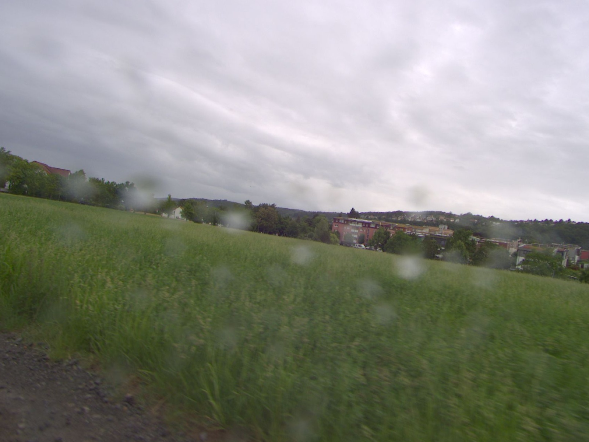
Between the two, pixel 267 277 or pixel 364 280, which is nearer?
pixel 267 277

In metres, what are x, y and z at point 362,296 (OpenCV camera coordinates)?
(1.25, 1.33, 6.58)

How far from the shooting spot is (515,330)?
548 centimetres

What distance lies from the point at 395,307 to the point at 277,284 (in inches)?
88.1

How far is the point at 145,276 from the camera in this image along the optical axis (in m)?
6.07

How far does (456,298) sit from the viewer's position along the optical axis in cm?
788

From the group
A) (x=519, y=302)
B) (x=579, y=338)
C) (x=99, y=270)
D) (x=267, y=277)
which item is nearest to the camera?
(x=579, y=338)

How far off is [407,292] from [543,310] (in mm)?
2746

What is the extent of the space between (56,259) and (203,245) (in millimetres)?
5673

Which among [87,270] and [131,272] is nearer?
[131,272]

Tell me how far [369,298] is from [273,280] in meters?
1.90

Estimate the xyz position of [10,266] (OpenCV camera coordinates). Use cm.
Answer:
(-398, 62, 539)

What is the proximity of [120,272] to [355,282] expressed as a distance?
451 centimetres

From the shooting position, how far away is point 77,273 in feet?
17.7

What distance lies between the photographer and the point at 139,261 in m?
6.95

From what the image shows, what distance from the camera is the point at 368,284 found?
7973mm

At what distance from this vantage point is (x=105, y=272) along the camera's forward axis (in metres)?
6.22

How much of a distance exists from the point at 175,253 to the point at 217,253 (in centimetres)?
199

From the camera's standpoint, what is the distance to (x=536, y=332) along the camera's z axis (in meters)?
5.19

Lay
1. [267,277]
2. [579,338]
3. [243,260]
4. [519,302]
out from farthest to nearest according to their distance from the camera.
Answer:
[243,260]
[519,302]
[267,277]
[579,338]

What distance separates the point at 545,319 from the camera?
22.4 feet

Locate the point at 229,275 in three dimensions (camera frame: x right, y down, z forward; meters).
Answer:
(-1.10, 0.90, 6.30)

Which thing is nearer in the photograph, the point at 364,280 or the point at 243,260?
the point at 364,280
